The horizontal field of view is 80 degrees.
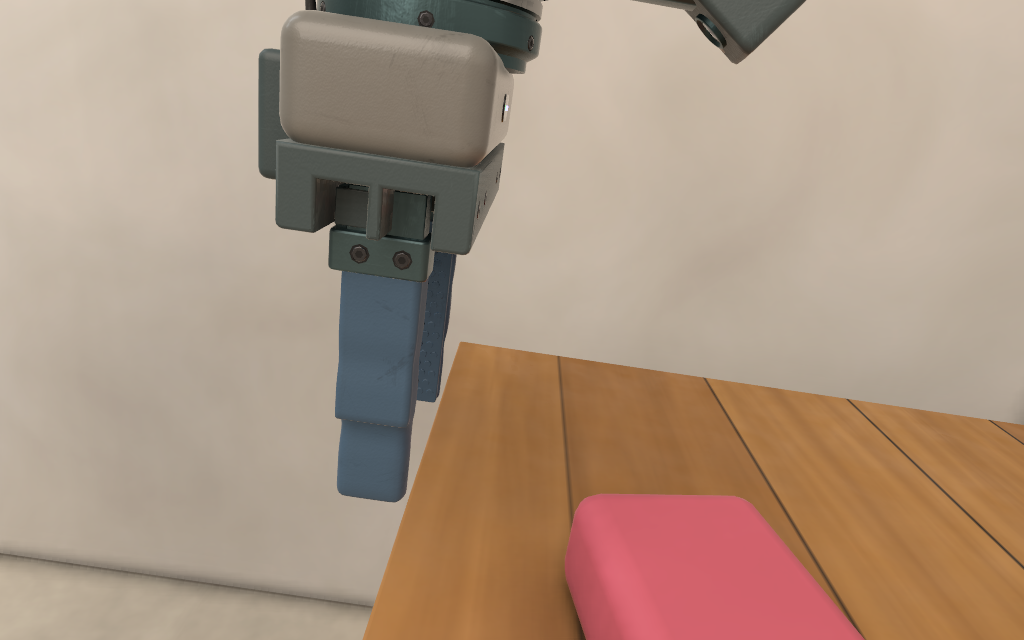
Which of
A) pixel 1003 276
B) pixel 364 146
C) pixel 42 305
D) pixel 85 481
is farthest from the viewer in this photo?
pixel 85 481

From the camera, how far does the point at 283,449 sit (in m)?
1.05

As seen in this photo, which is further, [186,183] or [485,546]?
[186,183]

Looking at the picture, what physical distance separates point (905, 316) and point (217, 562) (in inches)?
49.89

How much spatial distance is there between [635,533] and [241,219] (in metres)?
0.85

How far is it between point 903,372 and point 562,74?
70.5cm

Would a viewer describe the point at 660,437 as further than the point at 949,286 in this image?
No

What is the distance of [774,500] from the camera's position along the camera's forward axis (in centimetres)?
37.3

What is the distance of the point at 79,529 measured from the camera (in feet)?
3.71

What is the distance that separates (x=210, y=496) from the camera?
1.09 metres

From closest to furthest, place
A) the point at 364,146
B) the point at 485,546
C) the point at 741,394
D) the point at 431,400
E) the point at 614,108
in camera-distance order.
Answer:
the point at 364,146 < the point at 431,400 < the point at 485,546 < the point at 741,394 < the point at 614,108

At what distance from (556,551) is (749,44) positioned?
0.788 ft

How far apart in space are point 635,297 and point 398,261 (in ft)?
2.67

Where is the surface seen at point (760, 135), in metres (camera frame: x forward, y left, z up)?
(0.850, -0.348, 0.259)

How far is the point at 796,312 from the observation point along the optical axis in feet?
3.07

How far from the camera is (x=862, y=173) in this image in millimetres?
862

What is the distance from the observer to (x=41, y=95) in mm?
871

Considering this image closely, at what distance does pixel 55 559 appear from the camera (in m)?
1.16

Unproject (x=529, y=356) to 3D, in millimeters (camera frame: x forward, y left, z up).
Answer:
(529, -15, -32)

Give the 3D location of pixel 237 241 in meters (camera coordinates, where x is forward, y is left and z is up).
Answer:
(0.932, 0.422, 0.121)

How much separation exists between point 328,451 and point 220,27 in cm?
67.2

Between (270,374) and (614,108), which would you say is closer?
(614,108)

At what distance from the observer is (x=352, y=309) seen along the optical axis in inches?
6.32
